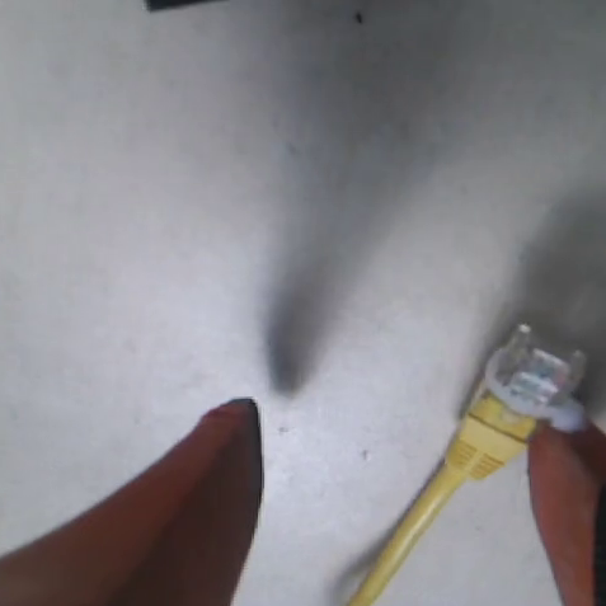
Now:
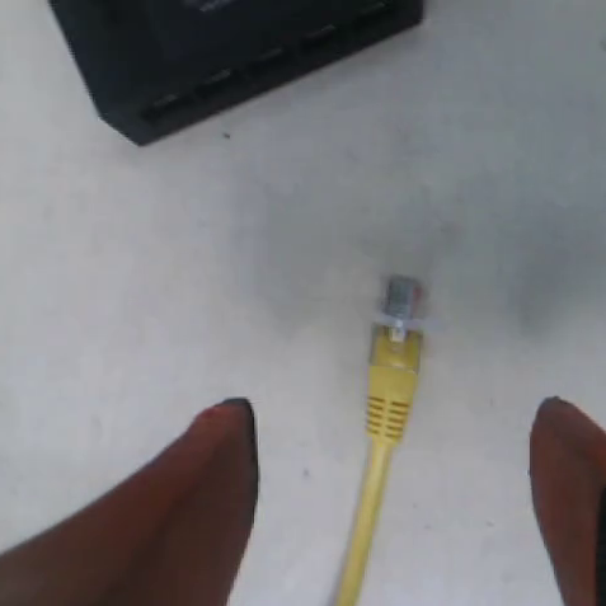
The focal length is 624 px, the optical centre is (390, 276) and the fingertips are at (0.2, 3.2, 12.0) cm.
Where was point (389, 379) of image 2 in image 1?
[490, 439]
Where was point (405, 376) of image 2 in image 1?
[510, 444]
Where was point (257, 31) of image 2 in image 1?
out of view
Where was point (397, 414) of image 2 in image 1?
[486, 464]
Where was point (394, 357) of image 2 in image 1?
[504, 424]
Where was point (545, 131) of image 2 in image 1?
out of view
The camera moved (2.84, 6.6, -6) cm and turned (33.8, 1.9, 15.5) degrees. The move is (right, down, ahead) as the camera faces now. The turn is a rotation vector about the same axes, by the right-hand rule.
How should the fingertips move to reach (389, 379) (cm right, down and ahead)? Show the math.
In image 1: (490, 439)
Lens distortion: small
Corrected for the turn = (490, 439) rotated by (-33.8, -1.9, -15.5) degrees = (628, 914)
Disparity in y = 914 - 379 = 535 px
Pixels from centre = 914 - 276 = 638 px
Depth = (focal length * move down - pixels from centre * move ahead) / disparity = (624 * 6.6 - 638 * (-6)) / 535 = (4118.4 - (-3828)) / 535 = 7946.4 / 535 = 14.9 cm
Right of the camera = (x - centre x) * depth / focal length = (389 - 390) * 14.9 / 624 = 0.0 cm
Down from the camera = (y - centre y) * depth / focal length = (379 - 276) * 14.9 / 624 = 2.5 cm
From the fingertips = (right, down, depth) - fingertips = (0.0, 2.5, 14.9) - (0.2, 3.2, 12.0) = (-0.2, -0.7, 2.9) cm
Between the fingers? no
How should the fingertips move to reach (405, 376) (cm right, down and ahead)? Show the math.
In image 1: (510, 444)
Lens distortion: small
Corrected for the turn = (510, 444) rotated by (-33.8, -1.9, -15.5) degrees = (657, 914)
Disparity in y = 914 - 376 = 538 px
Pixels from centre = 914 - 276 = 638 px
Depth = (focal length * move down - pixels from centre * move ahead) / disparity = (624 * 6.6 - 638 * (-6)) / 538 = (4118.4 - (-3828)) / 538 = 7946.4 / 538 = 14.8 cm
Right of the camera = (x - centre x) * depth / focal length = (405 - 390) * 14.8 / 624 = 0.4 cm
Down from the camera = (y - centre y) * depth / focal length = (376 - 276) * 14.8 / 624 = 2.4 cm
From the fingertips = (right, down, depth) - fingertips = (0.4, 2.4, 14.8) - (0.2, 3.2, 12.0) = (0.2, -0.8, 2.8) cm
Between the fingers? no
